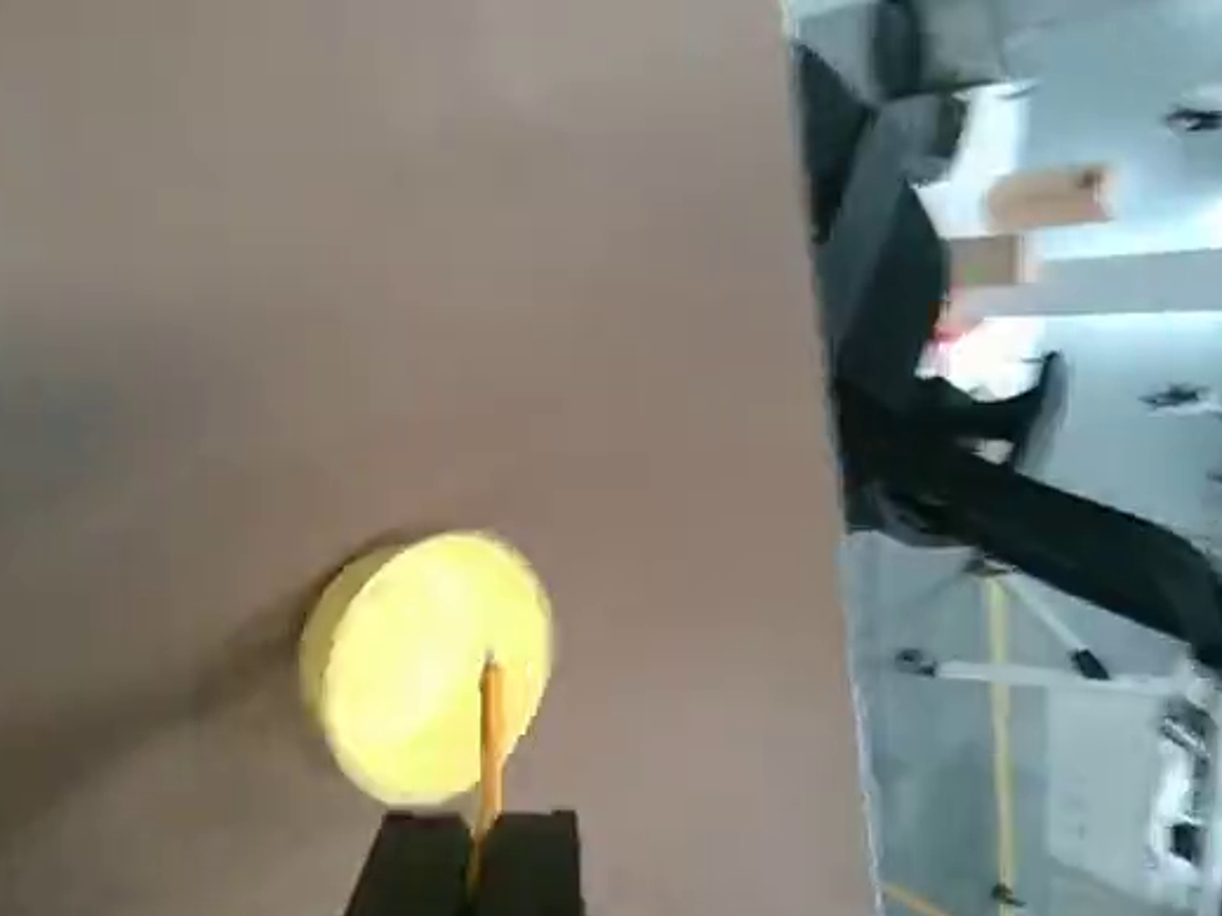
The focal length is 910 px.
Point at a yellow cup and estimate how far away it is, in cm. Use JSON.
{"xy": [420, 667], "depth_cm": 43.5}
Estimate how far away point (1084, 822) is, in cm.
243.2
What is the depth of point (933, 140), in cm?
194.2
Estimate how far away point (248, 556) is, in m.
0.370
